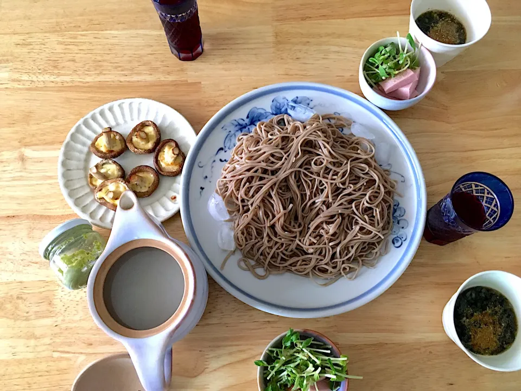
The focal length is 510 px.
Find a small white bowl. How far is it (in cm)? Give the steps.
Pixel: (421, 83)
Edge pixels: (360, 83), (435, 71)
Size in pixels = √((435 - 360)² + (83 - 71)²) = 76 px
Real size ≈ 10.4 cm
Distance from the camera = focal length × real size / size in pixels = 510 × 10.4 / 76 = 69.8 cm
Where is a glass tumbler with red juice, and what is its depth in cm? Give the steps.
Pixel: (470, 208)
Edge pixels: (423, 234), (508, 187)
Size in pixels = √((508 - 423)² + (234 - 187)²) = 97 px
Real size ≈ 12.1 cm
Distance from the camera = focal length × real size / size in pixels = 510 × 12.1 / 97 = 63.6 cm
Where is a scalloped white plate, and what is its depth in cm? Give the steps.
Pixel: (123, 125)
Edge pixels: (62, 193), (184, 117)
Size in pixels = √((184 - 62)² + (193 - 117)²) = 144 px
Real size ≈ 20.3 cm
Distance from the camera = focal length × real size / size in pixels = 510 × 20.3 / 144 = 71.9 cm
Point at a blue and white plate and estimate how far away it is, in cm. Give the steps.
Pixel: (291, 284)
Edge pixels: (198, 139), (404, 269)
Size in pixels = √((404 - 198)² + (269 - 139)²) = 244 px
Real size ≈ 31.8 cm
Distance from the camera = focal length × real size / size in pixels = 510 × 31.8 / 244 = 66.5 cm
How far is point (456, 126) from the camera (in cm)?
72.1
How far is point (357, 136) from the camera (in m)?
0.688
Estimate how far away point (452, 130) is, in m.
0.719
